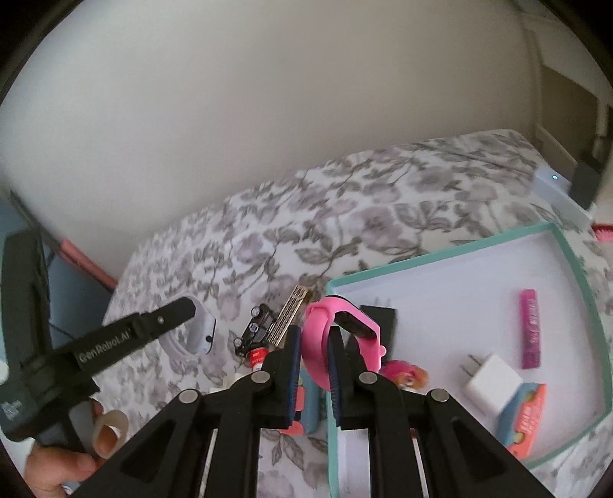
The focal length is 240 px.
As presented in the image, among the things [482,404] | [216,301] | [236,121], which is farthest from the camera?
[236,121]

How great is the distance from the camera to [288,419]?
0.064 meters

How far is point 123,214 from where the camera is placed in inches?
27.28

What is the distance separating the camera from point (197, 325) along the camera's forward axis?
0.585 ft

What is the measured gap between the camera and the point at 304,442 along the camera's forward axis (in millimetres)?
196

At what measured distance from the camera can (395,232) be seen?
28.5 cm

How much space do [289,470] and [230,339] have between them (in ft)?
0.641

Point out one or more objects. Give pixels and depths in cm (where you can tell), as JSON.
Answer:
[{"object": "white box", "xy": [556, 192]}, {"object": "dark block", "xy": [586, 184]}, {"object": "plain cream wall", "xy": [268, 96], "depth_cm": 37.0}]

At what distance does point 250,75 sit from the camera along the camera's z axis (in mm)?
331

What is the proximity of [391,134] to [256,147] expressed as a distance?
0.294 meters

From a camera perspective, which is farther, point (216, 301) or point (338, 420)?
point (216, 301)

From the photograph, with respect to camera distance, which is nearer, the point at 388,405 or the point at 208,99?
the point at 388,405

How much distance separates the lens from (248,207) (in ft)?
1.574

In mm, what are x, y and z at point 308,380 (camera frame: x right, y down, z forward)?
(-2, 110, 217)

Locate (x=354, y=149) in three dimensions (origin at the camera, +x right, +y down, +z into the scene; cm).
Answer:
(9.1, -25.2, 44.3)

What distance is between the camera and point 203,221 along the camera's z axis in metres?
0.555

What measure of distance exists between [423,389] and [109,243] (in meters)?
1.355

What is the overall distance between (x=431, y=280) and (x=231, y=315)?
273 millimetres
